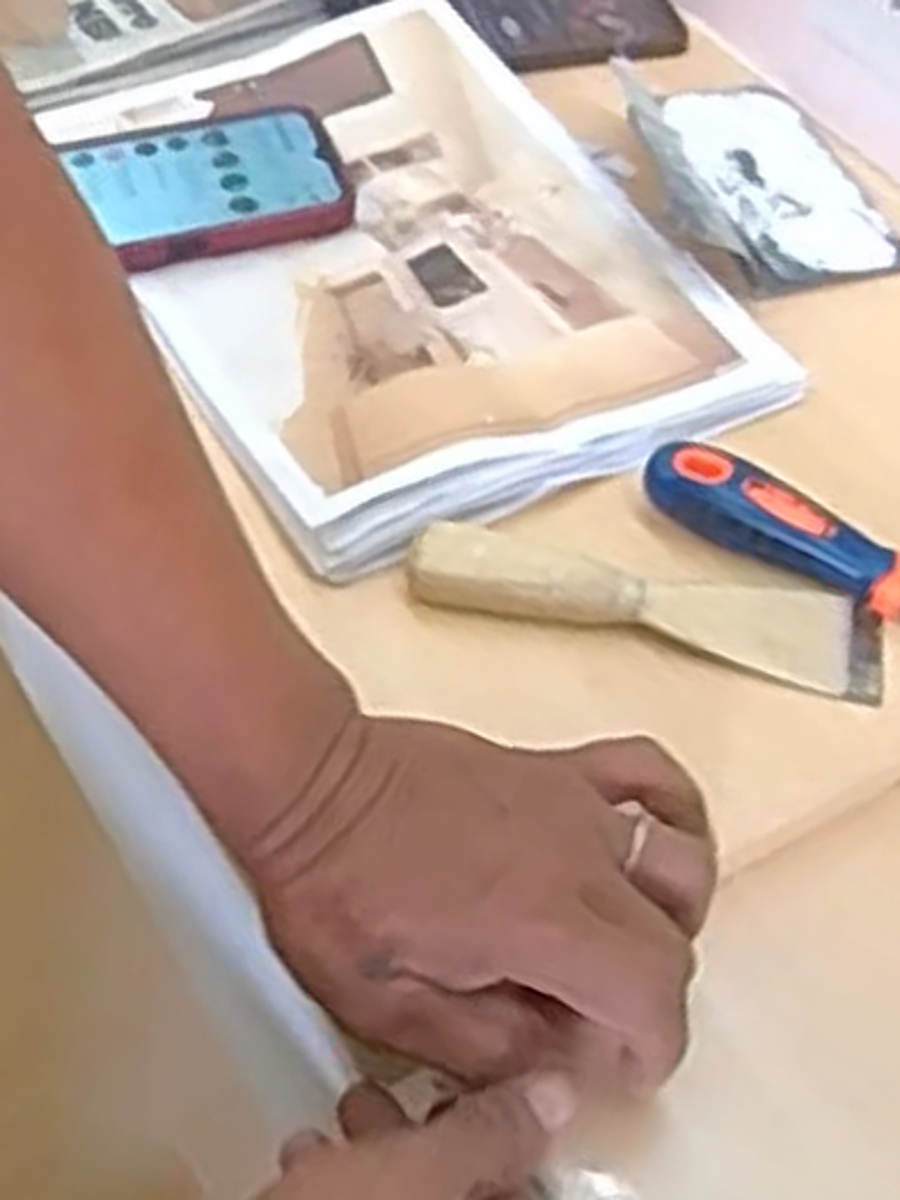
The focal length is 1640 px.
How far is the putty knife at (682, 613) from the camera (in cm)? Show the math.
Edges: (410, 546), (882, 656)
True size parallel to the image plane ~ 16.7 cm
Size in pixels = sqrt((882 - 410)**2 + (656 - 546)**2) = 485 px
Depth = focal length * true size / size in pixels = 1640 * 16.7 / 485 = 56.5 cm
